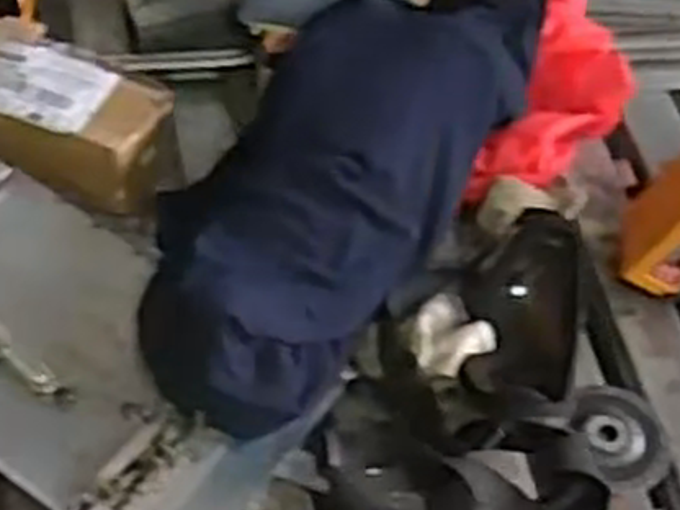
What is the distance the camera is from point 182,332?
82.4cm

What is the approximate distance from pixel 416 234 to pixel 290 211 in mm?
96

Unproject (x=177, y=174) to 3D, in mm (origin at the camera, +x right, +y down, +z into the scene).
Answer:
(-136, -67, 1051)

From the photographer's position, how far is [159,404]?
0.86 metres

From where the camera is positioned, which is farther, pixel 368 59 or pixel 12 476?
pixel 368 59

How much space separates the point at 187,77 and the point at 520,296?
0.35m

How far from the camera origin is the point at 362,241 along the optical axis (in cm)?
89.8

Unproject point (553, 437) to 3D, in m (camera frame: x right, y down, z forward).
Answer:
(0.138, 0.119, 0.828)

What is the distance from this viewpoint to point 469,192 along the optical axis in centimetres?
102.4

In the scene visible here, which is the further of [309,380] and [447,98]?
[447,98]

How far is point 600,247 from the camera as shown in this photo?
1.00 meters

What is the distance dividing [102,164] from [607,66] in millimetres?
423

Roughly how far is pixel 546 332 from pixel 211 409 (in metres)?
0.26

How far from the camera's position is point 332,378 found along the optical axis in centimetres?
87.3

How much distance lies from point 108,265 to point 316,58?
0.725 ft

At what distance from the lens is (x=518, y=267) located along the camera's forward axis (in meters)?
0.94

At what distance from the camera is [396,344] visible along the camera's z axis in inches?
35.14

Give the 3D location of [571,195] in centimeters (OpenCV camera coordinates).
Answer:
(18.5, -4.7, 103.7)

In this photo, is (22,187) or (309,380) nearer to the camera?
(309,380)

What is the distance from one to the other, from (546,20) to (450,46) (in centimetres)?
13.7

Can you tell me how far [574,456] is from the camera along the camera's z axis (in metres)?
0.81
